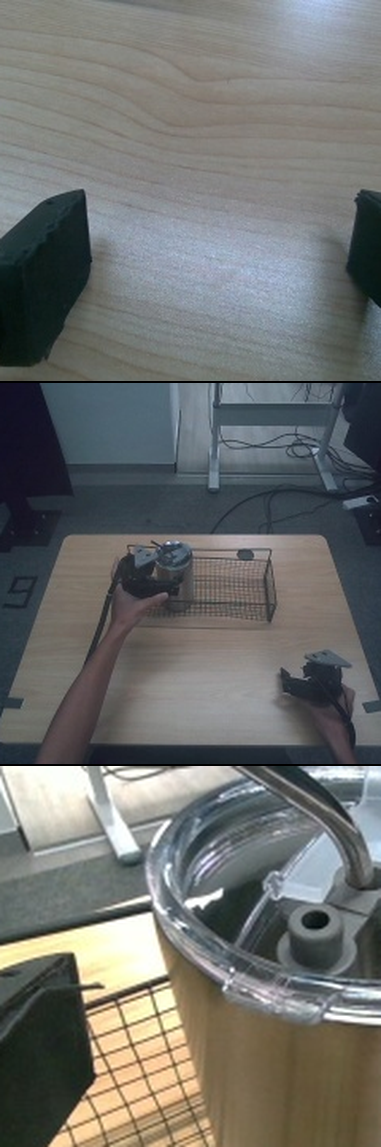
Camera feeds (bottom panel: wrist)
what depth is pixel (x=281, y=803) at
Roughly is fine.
The camera is 13 cm from pixel (x=281, y=803).

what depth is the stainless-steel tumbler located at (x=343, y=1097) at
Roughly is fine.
The camera is 8 cm from the stainless-steel tumbler located at (x=343, y=1097).

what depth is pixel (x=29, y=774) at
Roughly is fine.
The camera is 205 cm from pixel (x=29, y=774).

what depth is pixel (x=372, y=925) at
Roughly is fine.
The camera is 10 cm from pixel (x=372, y=925).

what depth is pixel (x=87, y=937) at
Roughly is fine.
The camera is 36 cm from pixel (x=87, y=937).

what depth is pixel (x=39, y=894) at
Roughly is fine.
The camera is 154 cm from pixel (x=39, y=894).

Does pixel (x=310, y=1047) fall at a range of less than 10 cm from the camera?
yep

